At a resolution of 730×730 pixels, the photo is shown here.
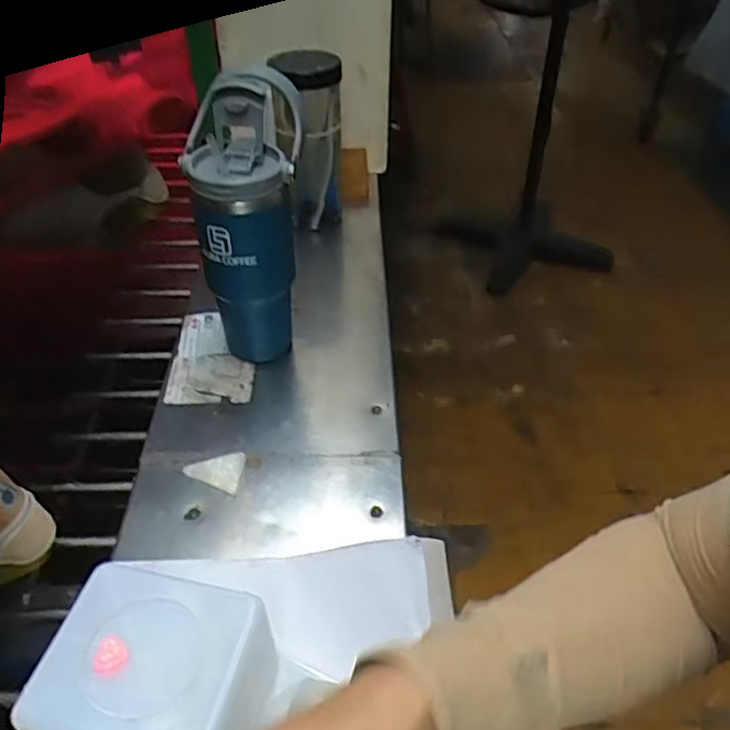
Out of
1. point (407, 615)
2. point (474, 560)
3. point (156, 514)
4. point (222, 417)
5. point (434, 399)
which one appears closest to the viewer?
point (407, 615)

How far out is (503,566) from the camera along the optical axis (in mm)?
1276

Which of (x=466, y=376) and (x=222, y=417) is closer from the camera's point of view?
(x=222, y=417)

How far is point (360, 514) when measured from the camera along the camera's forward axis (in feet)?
1.785

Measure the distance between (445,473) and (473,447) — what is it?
101 mm

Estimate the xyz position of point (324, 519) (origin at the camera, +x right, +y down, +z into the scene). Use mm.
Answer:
(-34, 130, 543)

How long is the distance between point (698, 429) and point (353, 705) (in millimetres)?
1708

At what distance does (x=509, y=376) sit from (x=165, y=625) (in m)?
1.519

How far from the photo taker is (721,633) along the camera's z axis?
306mm

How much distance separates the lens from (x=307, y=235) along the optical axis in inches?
35.32

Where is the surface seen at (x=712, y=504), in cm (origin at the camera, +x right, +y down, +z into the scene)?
(16.7, 6.7, 31.0)

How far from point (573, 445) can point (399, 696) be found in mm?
1631

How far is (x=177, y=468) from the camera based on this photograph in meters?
0.584

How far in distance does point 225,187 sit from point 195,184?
27 mm

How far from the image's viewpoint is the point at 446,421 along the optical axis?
1661 millimetres

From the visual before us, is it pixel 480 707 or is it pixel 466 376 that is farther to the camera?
pixel 466 376

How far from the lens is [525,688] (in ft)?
0.814

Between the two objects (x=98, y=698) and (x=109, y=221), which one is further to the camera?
(x=109, y=221)

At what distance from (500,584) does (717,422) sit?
0.819 meters

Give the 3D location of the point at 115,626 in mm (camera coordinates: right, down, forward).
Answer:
(-139, 145, 359)

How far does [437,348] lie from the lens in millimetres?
1853

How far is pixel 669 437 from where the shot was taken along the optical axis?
66.78 inches

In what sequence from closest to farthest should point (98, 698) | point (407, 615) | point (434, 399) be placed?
point (98, 698)
point (407, 615)
point (434, 399)
